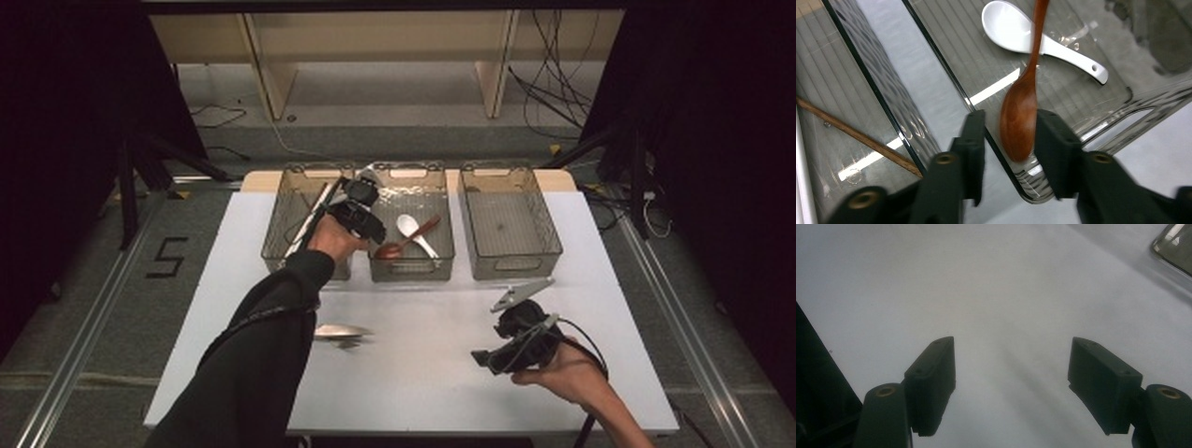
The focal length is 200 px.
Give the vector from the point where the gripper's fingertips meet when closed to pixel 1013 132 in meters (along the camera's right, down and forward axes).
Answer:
(0.008, 0.011, 0.067)

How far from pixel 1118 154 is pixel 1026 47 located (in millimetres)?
137

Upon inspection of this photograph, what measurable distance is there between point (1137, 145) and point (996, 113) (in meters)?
0.143

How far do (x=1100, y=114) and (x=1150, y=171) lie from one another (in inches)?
2.89

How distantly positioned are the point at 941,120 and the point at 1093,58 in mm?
164

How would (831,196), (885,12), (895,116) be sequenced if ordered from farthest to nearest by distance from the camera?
(885,12) > (831,196) > (895,116)

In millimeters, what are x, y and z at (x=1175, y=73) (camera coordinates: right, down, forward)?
(190, -41, 211)

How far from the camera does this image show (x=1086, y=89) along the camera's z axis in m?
0.202

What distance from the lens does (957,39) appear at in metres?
0.202

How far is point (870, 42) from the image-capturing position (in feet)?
0.550

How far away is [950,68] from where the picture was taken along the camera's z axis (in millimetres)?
198

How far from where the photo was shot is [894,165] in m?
0.182

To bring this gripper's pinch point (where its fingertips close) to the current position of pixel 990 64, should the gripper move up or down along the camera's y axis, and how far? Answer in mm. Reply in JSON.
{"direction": "up", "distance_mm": 54}

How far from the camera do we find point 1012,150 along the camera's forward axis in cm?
18.2

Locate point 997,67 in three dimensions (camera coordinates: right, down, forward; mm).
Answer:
(3, -44, 200)

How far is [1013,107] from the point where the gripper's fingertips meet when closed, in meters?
0.072

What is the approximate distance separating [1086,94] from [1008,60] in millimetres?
85

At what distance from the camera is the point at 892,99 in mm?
136

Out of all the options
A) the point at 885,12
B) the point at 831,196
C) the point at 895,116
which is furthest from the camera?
the point at 885,12

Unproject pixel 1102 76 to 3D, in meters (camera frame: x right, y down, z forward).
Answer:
(0.104, -0.035, 0.194)

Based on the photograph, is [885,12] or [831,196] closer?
[831,196]

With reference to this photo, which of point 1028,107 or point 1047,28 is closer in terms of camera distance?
point 1028,107

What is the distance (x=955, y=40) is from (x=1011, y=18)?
5.8 centimetres

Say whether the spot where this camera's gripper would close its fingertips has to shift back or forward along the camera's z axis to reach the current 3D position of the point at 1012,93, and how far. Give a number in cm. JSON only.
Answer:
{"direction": "forward", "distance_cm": 7.5}

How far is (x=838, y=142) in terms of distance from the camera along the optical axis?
0.182m

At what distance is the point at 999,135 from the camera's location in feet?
0.621
